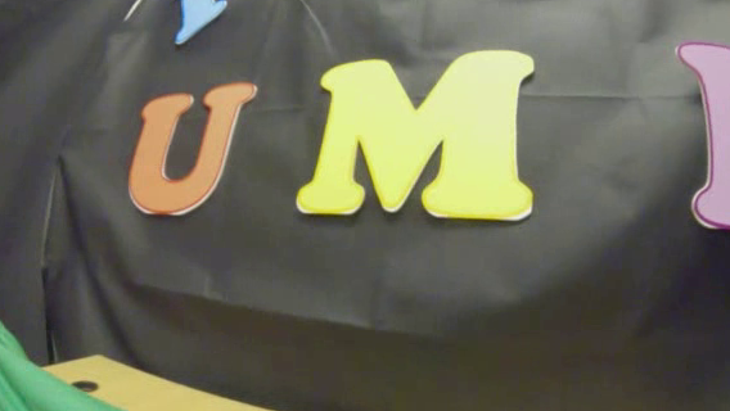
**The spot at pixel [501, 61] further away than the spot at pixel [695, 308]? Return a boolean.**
true

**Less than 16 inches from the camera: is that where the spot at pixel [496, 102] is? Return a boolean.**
false

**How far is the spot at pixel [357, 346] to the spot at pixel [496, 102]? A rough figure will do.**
around 17 inches

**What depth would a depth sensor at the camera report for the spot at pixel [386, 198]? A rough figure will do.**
around 23 inches

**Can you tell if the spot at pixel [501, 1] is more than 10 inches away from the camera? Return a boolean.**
true

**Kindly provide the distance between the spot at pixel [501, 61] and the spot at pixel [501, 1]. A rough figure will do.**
around 6 inches

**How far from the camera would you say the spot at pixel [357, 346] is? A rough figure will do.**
around 22 inches

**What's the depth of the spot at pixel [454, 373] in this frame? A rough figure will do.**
around 20 inches

